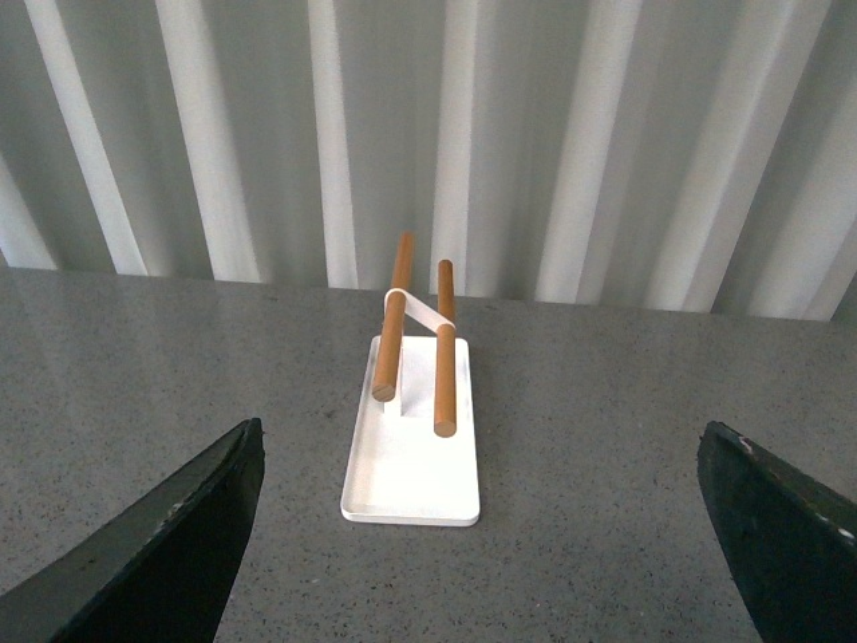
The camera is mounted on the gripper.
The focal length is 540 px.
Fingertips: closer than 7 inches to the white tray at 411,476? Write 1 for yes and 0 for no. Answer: 0
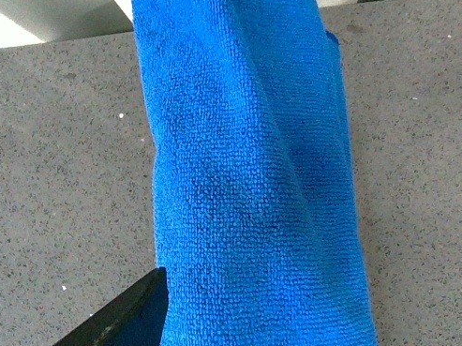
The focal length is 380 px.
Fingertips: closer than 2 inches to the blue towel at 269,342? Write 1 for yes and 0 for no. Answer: 0
